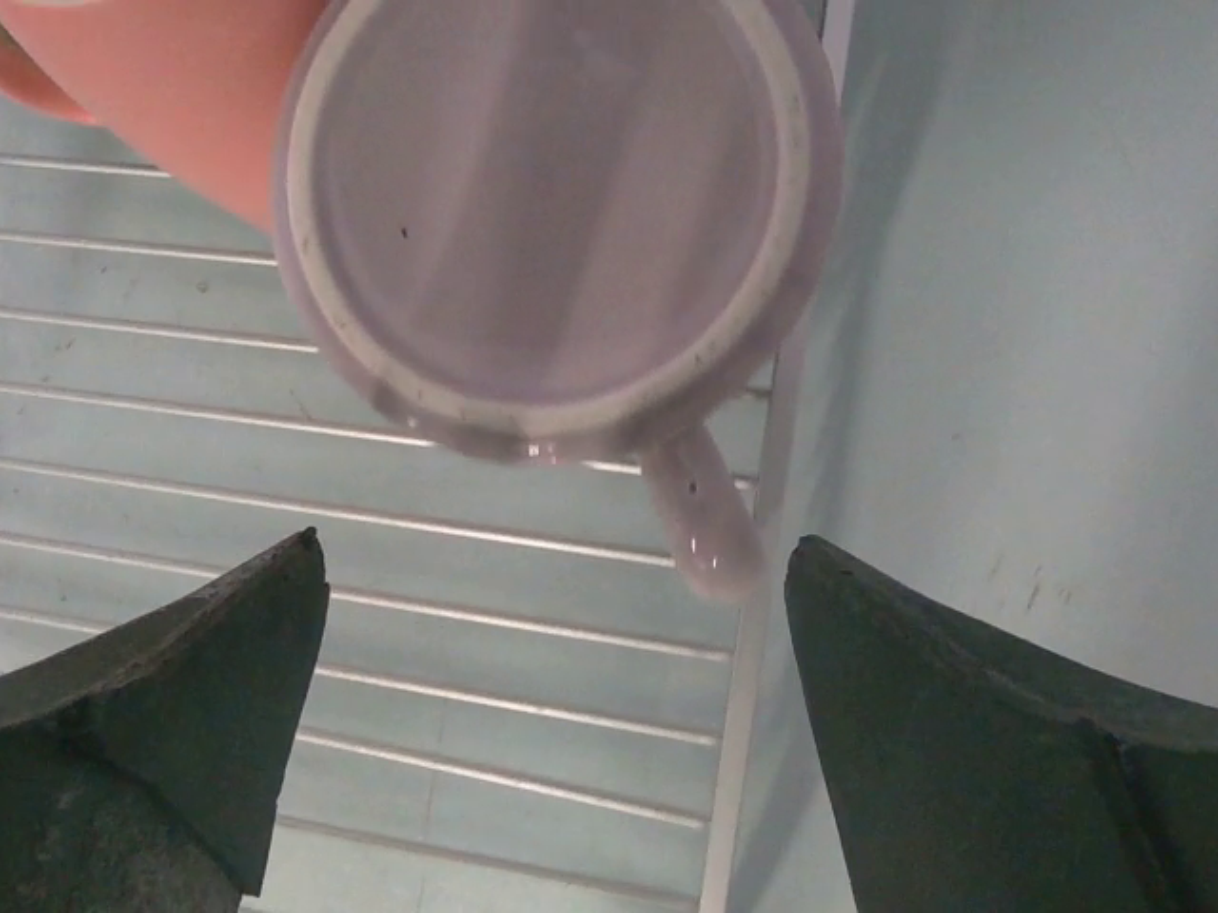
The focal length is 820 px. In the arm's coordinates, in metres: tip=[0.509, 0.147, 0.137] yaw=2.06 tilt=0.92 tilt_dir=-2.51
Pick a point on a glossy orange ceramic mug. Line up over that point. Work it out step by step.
Glossy orange ceramic mug: pixel (166, 71)
Going straight down, the gripper lands at: (620, 512)
Offset right in the image ≈ -0.076 m
Offset up in the image ≈ 0.091 m
Image right, in the arm's axes = (cos(yaw), sin(yaw)) = (cos(2.06), sin(2.06)) = (-0.470, 0.883)
Image up, in the arm's axes = (-sin(yaw), cos(yaw)) = (-0.883, -0.470)
Move = offset right × image right + offset up × image up = -0.076 × (-0.470, 0.883) + 0.091 × (-0.883, -0.470) = (-0.045, -0.110) m
Goal = tip + move = (0.509, 0.147) + (-0.045, -0.110) = (0.464, 0.037) m
Length of the move = √((-0.045)² + (-0.110)²) = 0.119 m
Lined up to begin with (within 0.02 m)? 0.119 ≥ 0.02, so no
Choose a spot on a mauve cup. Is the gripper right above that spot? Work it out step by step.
Mauve cup: pixel (558, 162)
Going straight down, the gripper lands at: (620, 512)
Offset right in the image ≈ 0.002 m
Offset up in the image ≈ 0.067 m
Image right, in the arm's axes = (cos(yaw), sin(yaw)) = (cos(2.06), sin(2.06)) = (-0.470, 0.883)
Image up, in the arm's axes = (-sin(yaw), cos(yaw)) = (-0.883, -0.470)
Move = offset right × image right + offset up × image up = 0.002 × (-0.470, 0.883) + 0.067 × (-0.883, -0.470) = (-0.060, -0.030) m
Goal = tip + move = (0.509, 0.147) + (-0.060, -0.030) = (0.449, 0.117) m
Length of the move = √((-0.060)² + (-0.030)²) = 0.067 m
Lined up (within 0.02 m)? 0.067 ≥ 0.02, so no
